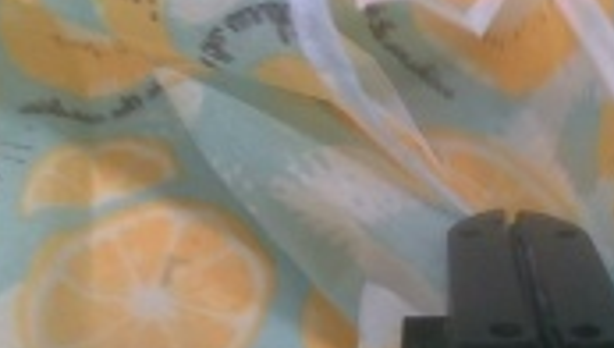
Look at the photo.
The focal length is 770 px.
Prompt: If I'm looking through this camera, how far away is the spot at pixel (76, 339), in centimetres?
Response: 14.6 cm

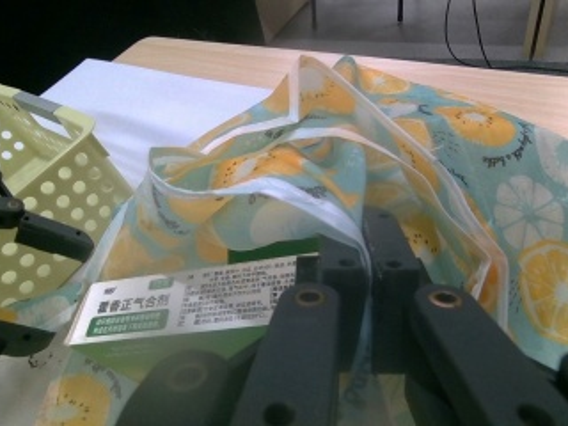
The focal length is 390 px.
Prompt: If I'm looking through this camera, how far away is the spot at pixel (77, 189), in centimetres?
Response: 29.8 cm

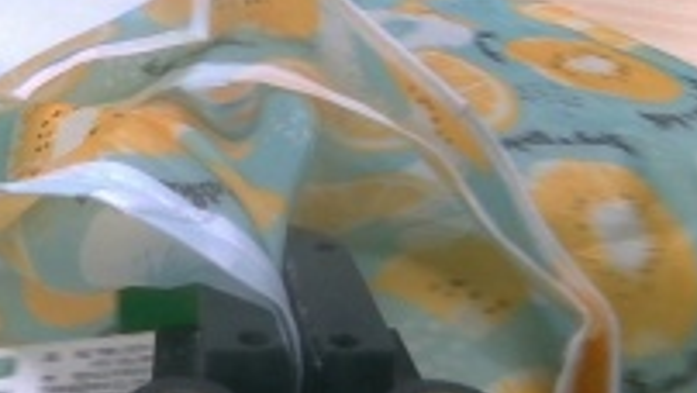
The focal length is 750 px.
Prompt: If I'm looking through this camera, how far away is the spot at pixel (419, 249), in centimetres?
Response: 16.1 cm

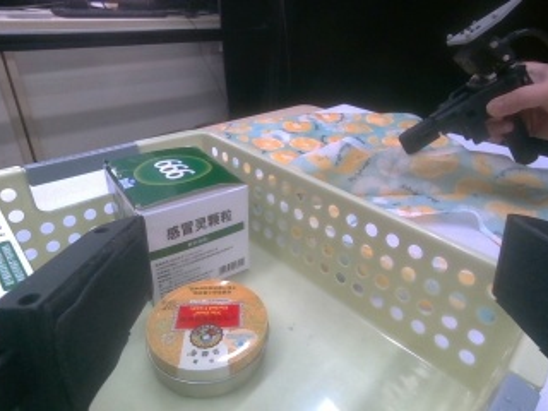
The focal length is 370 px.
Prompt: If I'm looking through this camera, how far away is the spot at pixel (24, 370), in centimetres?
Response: 5.8 cm

